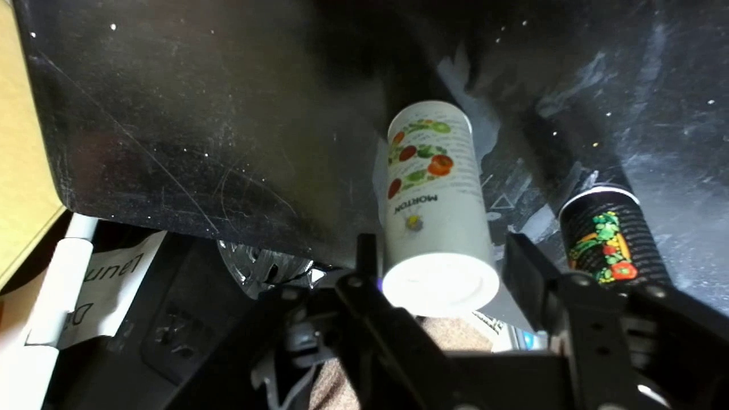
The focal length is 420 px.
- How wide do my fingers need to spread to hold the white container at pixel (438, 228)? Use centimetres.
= 3.8
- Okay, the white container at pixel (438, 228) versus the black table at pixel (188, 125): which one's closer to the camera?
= white container
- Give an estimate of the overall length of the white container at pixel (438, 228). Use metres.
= 0.095
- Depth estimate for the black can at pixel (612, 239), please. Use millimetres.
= 197
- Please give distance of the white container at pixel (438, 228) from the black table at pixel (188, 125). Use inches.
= 5.4
